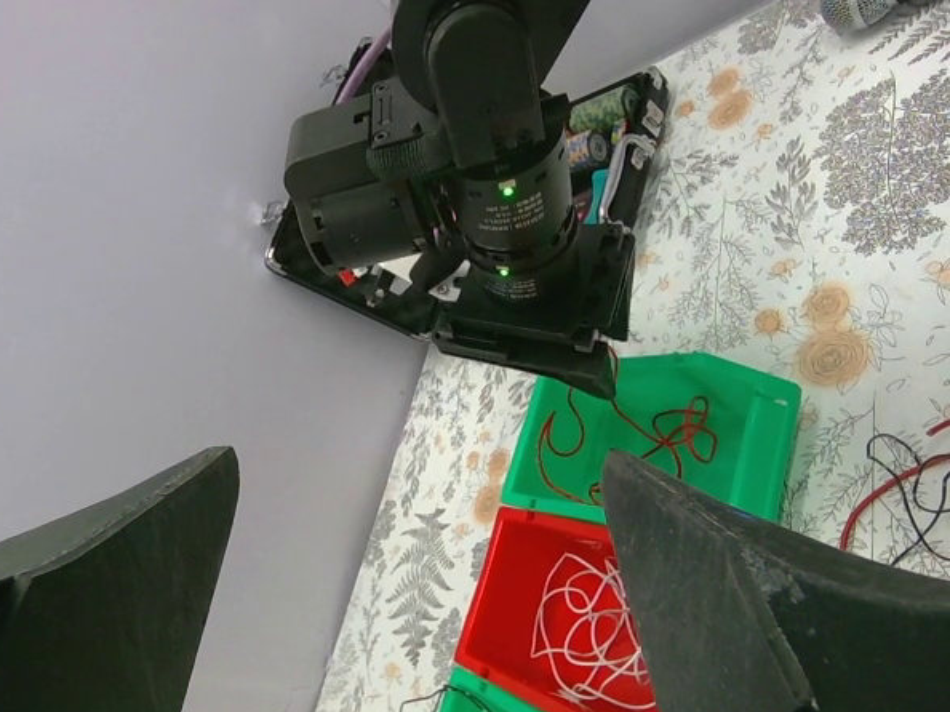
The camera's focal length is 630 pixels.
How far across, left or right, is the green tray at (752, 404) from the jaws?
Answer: 8.2 inches to the right
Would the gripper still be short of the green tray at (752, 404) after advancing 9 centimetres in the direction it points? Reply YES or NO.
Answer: YES
